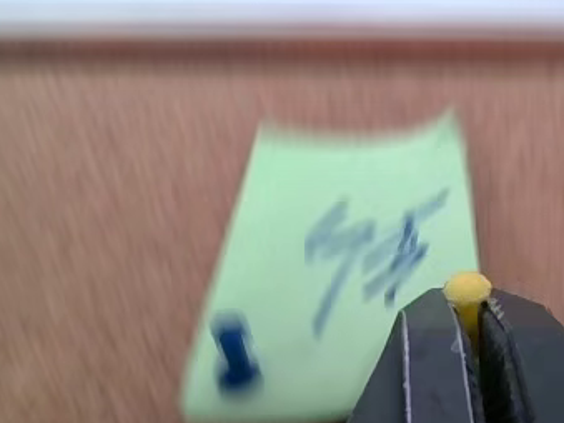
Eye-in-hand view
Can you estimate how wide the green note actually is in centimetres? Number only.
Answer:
5.4
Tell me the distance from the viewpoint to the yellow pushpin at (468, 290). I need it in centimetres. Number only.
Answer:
9.5
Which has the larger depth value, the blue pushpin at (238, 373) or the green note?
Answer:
green note
